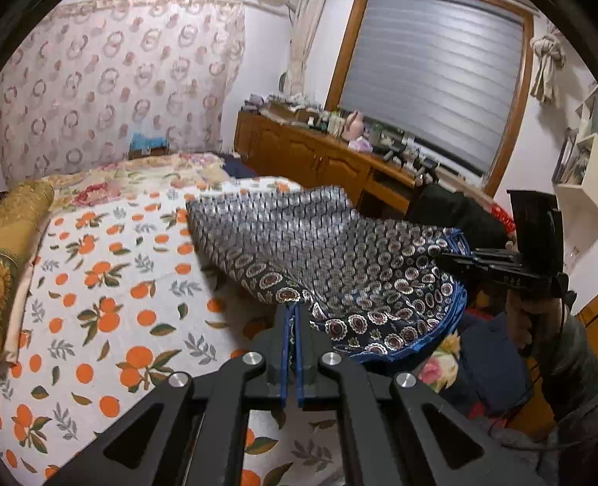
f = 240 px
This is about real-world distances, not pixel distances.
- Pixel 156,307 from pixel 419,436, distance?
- 0.248 meters
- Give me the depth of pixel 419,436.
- 0.041 meters
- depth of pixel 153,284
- 0.232 meters
